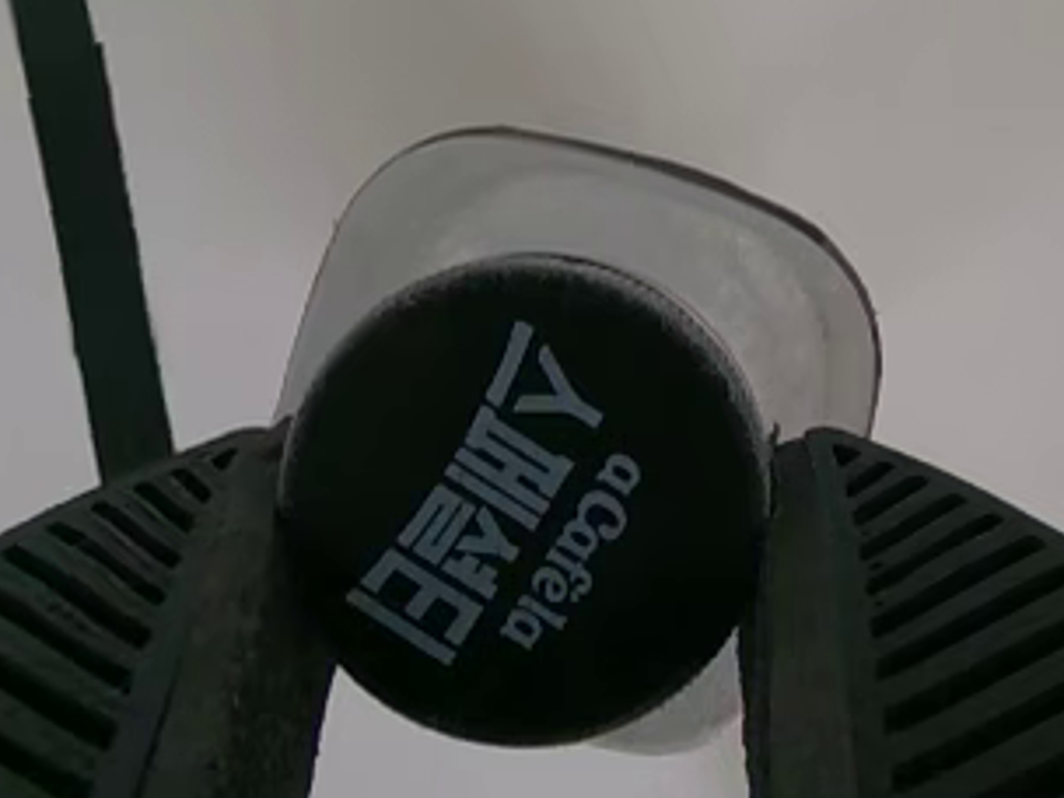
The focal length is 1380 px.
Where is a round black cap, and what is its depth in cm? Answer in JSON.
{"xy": [530, 446], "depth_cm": 10.6}
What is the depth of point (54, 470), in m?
0.322
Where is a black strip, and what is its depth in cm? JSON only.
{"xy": [68, 96], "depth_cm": 32.5}
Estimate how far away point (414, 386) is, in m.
0.106
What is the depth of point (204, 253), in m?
0.324
